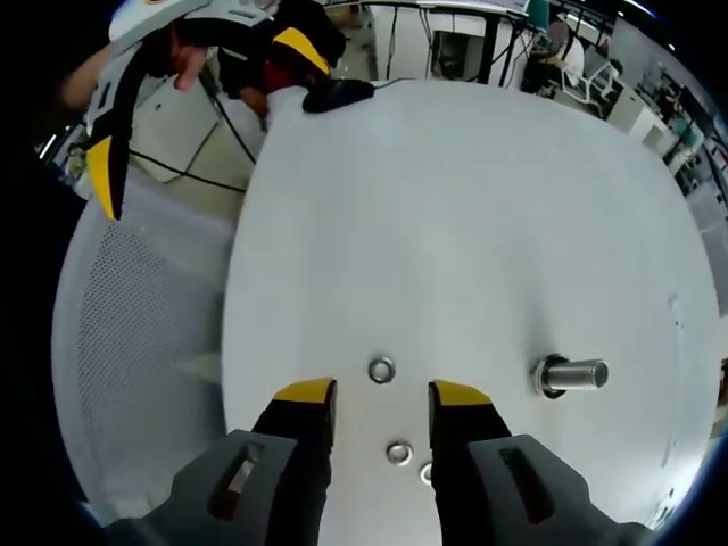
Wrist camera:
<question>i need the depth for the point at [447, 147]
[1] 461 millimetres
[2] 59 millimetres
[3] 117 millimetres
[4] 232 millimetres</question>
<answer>4</answer>
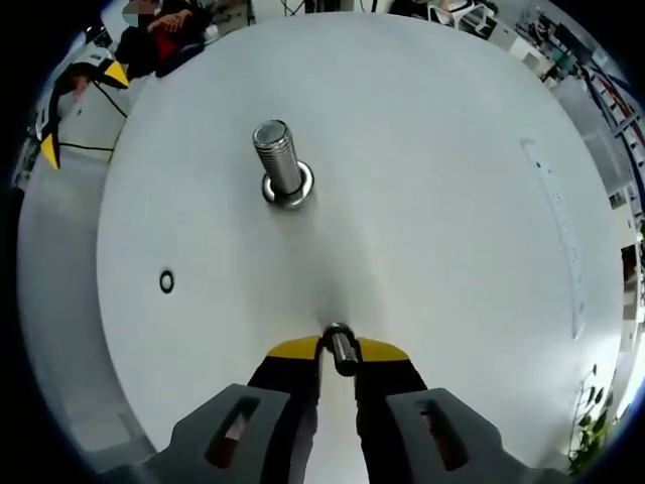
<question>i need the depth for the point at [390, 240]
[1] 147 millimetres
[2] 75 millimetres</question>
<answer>1</answer>
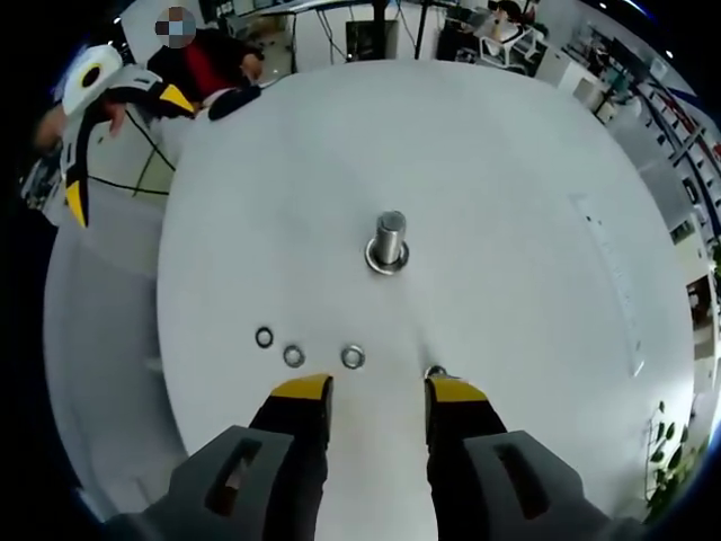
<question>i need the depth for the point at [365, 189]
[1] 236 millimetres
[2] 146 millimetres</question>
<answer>1</answer>
